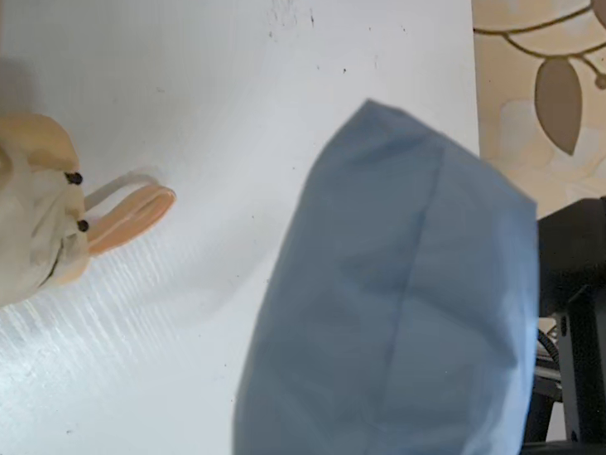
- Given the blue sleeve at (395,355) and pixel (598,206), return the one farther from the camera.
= pixel (598,206)
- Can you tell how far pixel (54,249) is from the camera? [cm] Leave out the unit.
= 19.8
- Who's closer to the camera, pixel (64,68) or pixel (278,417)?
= pixel (278,417)
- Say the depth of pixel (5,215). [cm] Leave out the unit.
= 18.5
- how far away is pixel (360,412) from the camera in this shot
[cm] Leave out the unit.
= 8.2
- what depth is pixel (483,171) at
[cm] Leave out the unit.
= 9.3
